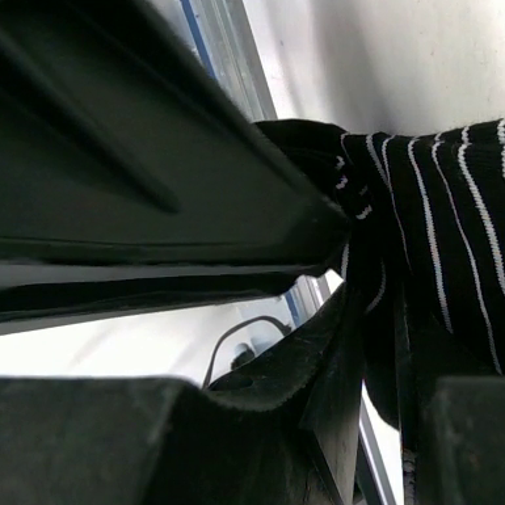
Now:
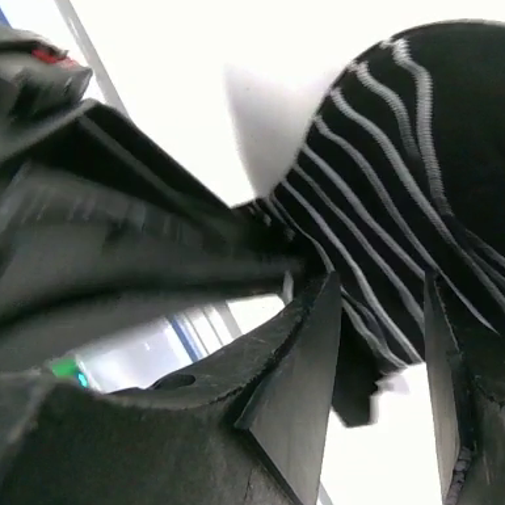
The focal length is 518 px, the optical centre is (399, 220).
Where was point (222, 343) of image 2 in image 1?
[310, 286]
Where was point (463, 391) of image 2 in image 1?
on the gripper
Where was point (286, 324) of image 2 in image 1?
on the gripper
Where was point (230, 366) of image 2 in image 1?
on the gripper
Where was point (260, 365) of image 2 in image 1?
on the gripper
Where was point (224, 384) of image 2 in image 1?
on the gripper
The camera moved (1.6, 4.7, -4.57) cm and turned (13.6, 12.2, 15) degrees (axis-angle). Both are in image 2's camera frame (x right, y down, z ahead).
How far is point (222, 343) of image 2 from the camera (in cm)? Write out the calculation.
Match in image 1: (310, 286)
Lens distortion: small
With the camera's turn undone = (310, 286) rotated by (-13.6, -12.2, -15) degrees = (221, 465)
Shift in y = 465 − 343 = 122 px
Pixels from centre = 465 − 220 = 245 px
Depth = (focal length × move down − pixels from centre × move ahead) / shift = (518 × 4.7 − 245 × (-4.57)) / 122 = (2434.6 − (-1119.65)) / 122 = 3554.25 / 122 = 29.1 cm
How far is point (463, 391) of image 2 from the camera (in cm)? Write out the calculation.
Match in image 1: it moves with the camera, so can't triangulate
Depth by eye ≈ 7.5 cm
